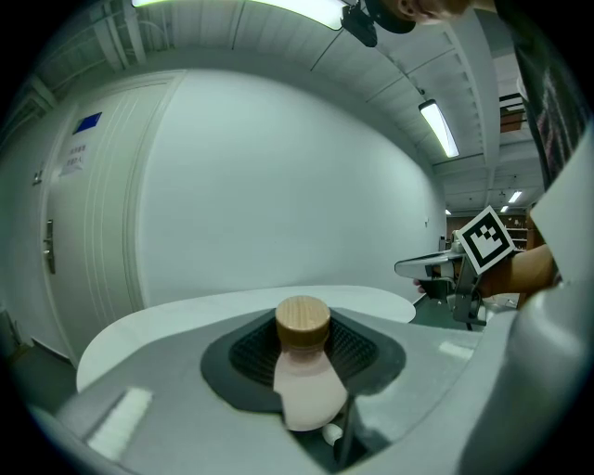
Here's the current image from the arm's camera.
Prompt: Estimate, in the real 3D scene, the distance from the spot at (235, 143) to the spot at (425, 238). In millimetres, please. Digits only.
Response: 2494

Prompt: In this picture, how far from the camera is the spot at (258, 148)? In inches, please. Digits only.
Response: 25.2

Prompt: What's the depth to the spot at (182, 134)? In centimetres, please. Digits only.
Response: 47.1

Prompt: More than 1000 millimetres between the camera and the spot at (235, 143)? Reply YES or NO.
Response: NO

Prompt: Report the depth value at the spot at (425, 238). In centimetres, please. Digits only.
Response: 164.2

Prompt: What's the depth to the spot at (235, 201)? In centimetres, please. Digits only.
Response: 61.5

